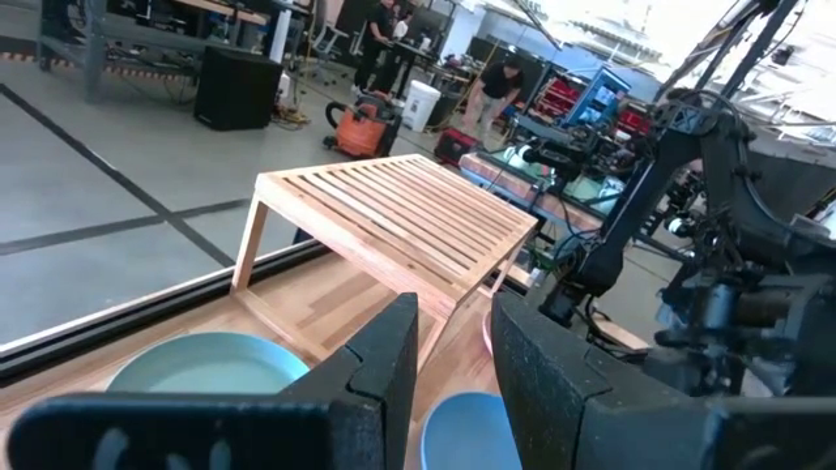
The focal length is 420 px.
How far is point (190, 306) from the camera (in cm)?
47.8
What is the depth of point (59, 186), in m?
1.97
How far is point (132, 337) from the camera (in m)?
0.42
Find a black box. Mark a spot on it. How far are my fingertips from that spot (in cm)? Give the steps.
Where the fingertips would meet: at (460, 312), depth ≈ 11.0 cm
Black box: at (239, 73), depth ≈ 313.4 cm
Ahead = object depth − fingertip depth = 313.4 − 11.0 = 302.4 cm
Right of the fingertips ≈ -136.0 cm
Down from the fingertips ≈ -124.8 cm
Straight-line distance = √(ahead² + right² + down²) = √(302.4² + (-136.0)² + (-124.8)²) = 354.3 cm
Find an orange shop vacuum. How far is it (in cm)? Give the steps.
Pixel: (367, 128)
Edges: (332, 126), (399, 126)
Size in pixels = 399 − 332 = 67 px
Physical size ≈ 57.4 cm
Depth = focal length × physical size / size in pixels = 420 × 57.4 / 67 = 359.8 cm
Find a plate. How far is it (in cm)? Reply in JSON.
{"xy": [204, 363], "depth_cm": 42.1}
